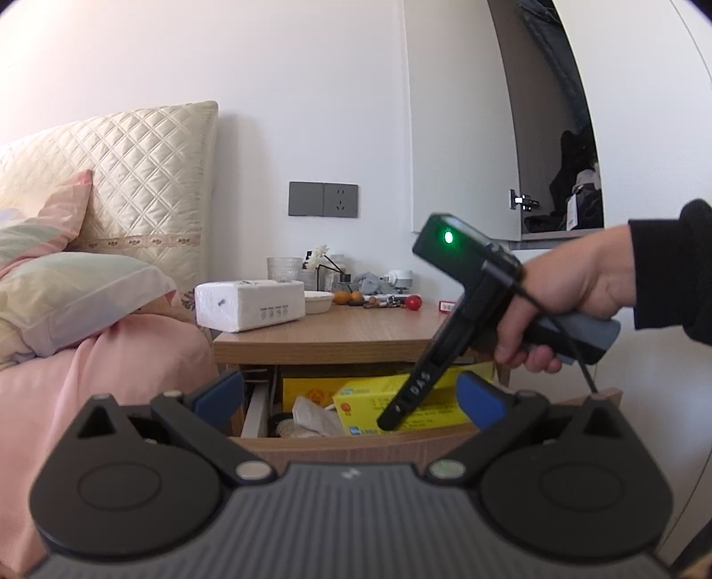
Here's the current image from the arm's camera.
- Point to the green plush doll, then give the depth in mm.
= Not in frame
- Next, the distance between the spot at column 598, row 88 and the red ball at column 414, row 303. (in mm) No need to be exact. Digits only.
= 663
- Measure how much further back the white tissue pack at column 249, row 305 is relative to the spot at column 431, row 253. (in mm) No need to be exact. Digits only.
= 167
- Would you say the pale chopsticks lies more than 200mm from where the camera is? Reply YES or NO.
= Not in the image
